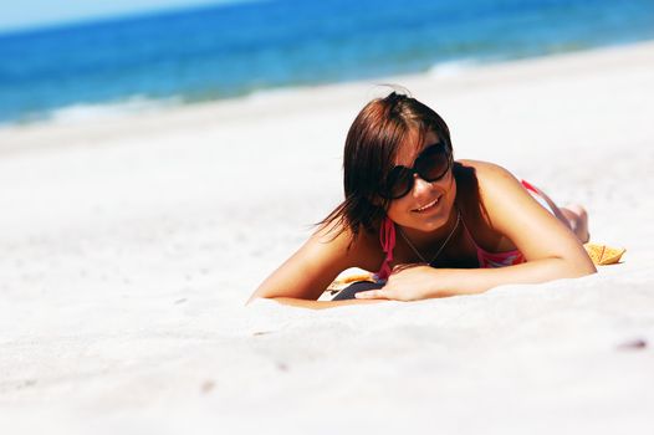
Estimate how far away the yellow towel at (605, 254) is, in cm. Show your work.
Edges: (584, 245), (625, 253)
True size ≈ 19.4 cm
Size in the image = sqrt((625 - 584)^2 + (253 - 245)^2) = 42 px
Focal length ≈ 870 px
Depth = focal length * true size / size in the image = 870 * 19.4 / 42 = 401.9 cm
